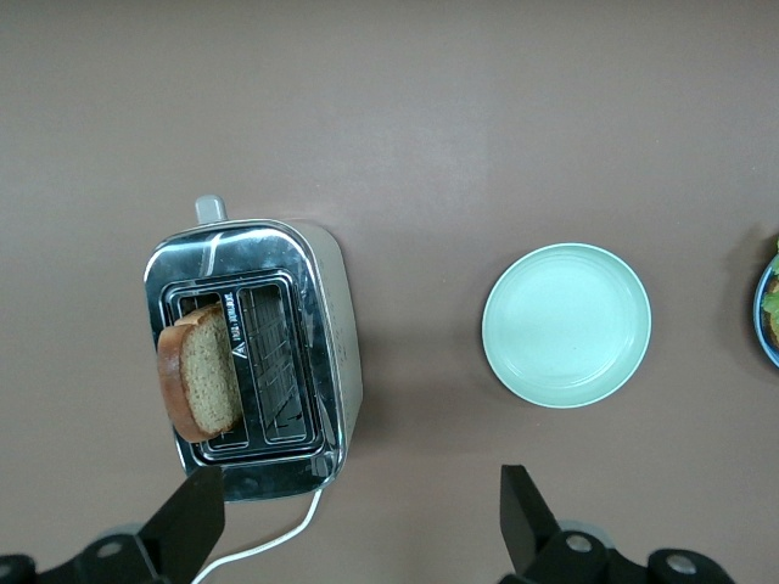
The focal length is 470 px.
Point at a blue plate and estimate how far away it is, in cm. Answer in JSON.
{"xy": [758, 315], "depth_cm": 55.1}
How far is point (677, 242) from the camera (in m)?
0.56
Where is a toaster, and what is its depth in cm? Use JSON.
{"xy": [274, 274], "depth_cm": 39.0}
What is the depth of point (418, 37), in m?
0.53
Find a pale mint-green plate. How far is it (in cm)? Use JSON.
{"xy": [566, 325], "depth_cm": 56.9}
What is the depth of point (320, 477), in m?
0.42
